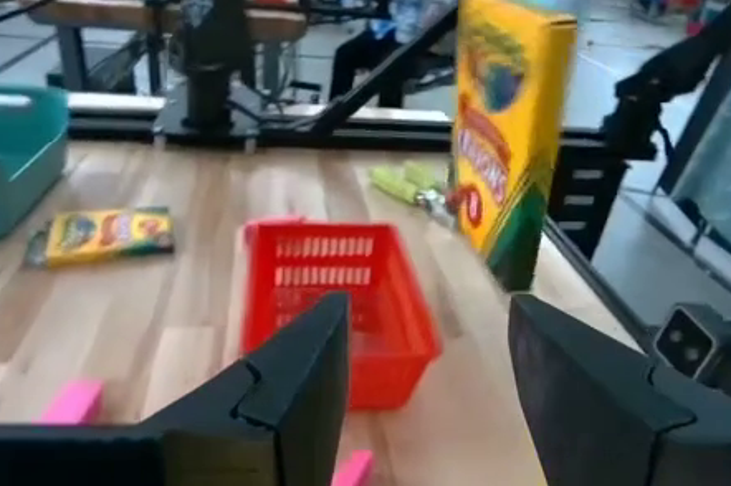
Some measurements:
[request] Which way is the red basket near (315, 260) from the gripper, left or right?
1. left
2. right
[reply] 1. left
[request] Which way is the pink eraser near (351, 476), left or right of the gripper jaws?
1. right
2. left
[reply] 2. left
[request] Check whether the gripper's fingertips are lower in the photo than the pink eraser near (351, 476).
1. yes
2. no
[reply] 2. no
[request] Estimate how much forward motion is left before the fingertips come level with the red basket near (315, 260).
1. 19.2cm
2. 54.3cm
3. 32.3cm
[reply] 3. 32.3cm
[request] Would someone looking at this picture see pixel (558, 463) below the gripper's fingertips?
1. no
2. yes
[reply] 2. yes
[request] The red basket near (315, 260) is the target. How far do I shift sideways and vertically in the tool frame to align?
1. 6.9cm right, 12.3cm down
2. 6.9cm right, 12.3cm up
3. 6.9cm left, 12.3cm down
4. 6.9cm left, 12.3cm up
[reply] 3. 6.9cm left, 12.3cm down
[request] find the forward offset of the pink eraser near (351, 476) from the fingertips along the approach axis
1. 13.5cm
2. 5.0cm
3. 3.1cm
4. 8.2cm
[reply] 1. 13.5cm
